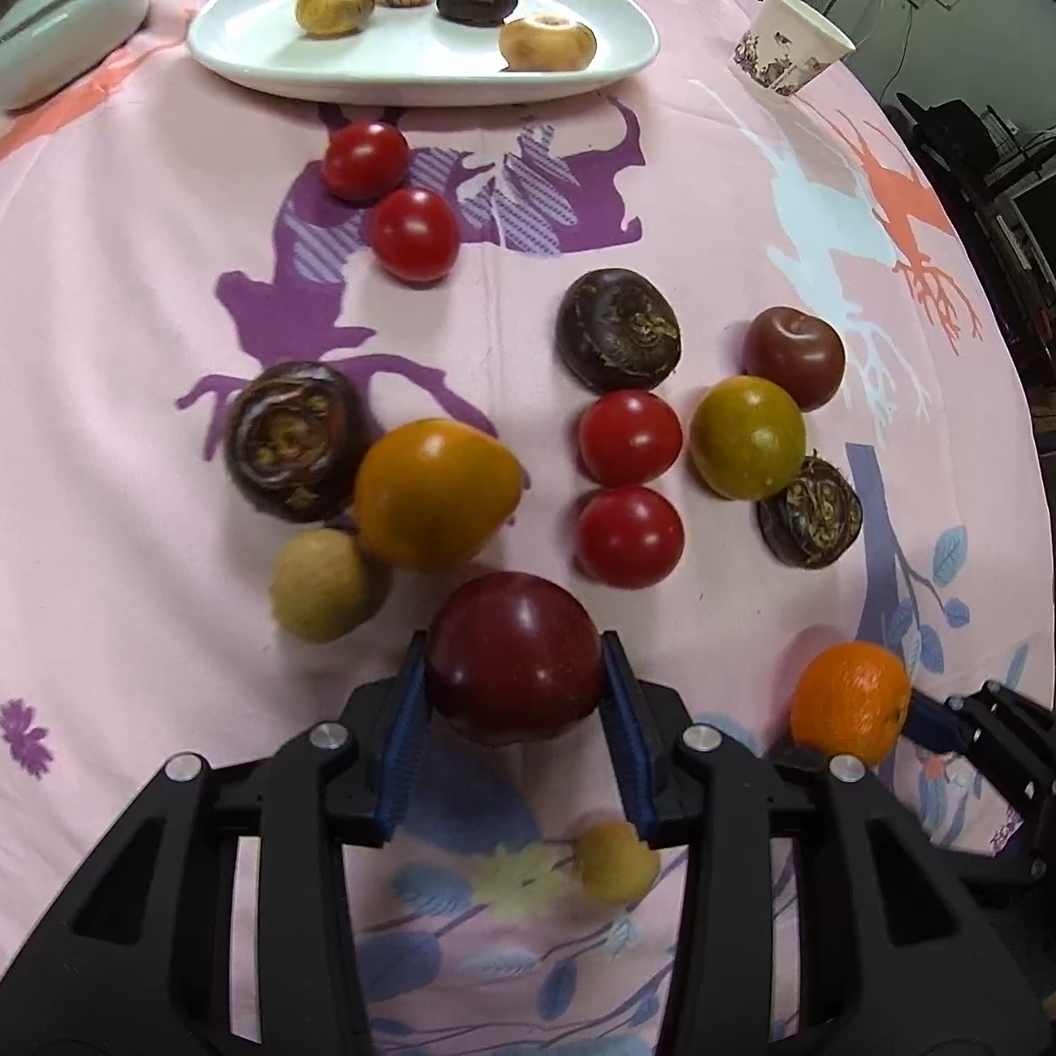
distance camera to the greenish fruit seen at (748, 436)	13.4 centimetres
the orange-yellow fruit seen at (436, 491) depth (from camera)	11.0 centimetres
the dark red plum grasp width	3.7 centimetres
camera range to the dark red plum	9.6 centimetres
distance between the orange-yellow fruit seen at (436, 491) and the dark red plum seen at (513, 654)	4.0 centimetres
